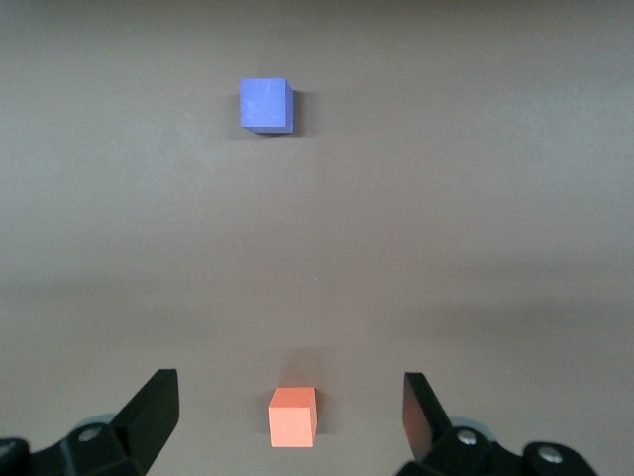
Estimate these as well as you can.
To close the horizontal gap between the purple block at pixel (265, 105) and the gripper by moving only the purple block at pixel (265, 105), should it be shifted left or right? Right.
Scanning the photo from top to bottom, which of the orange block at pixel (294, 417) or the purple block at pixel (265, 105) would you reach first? The purple block.
